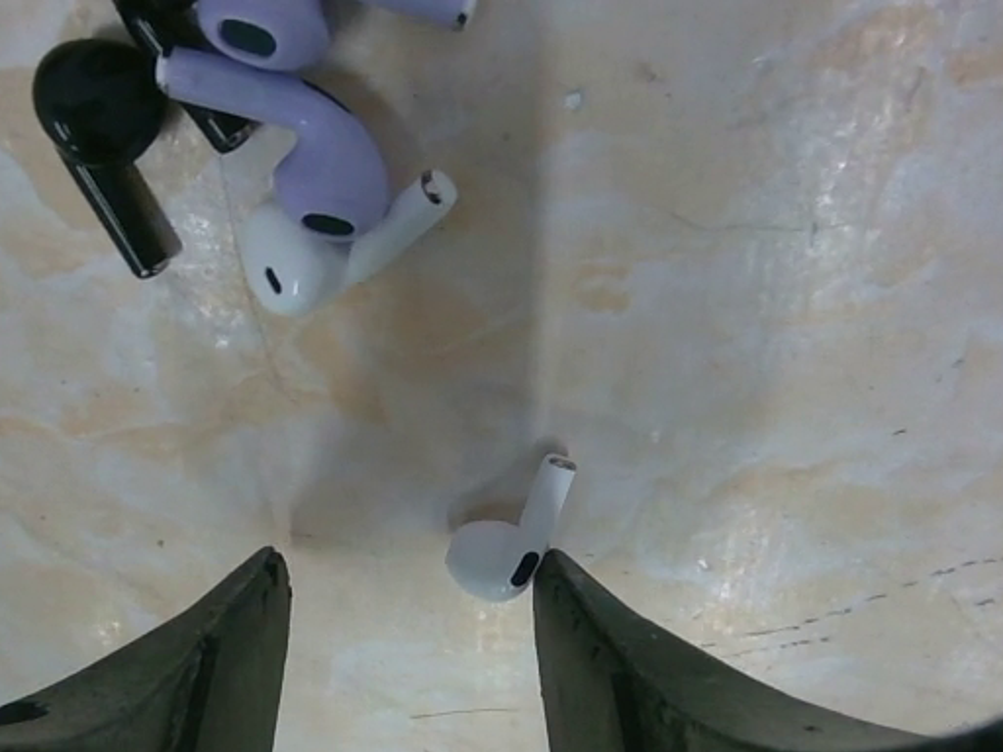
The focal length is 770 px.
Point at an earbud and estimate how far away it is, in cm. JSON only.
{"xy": [330, 181], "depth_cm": 9.9}
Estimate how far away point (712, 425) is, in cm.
13.0
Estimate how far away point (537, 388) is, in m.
0.129
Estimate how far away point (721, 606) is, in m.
0.156
